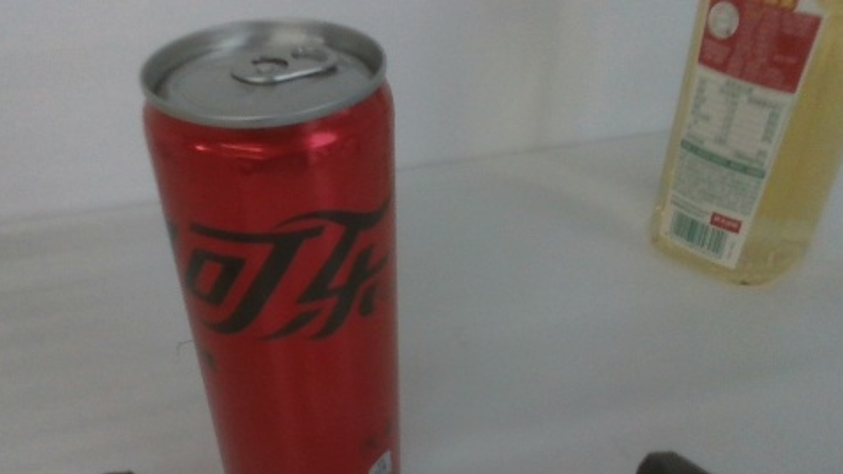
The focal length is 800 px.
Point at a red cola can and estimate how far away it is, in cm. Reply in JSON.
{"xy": [270, 106], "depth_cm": 15.9}
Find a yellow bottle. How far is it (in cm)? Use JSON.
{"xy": [783, 55], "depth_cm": 28.3}
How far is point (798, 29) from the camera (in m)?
0.28
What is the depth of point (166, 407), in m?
0.31
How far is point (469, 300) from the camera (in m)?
0.36
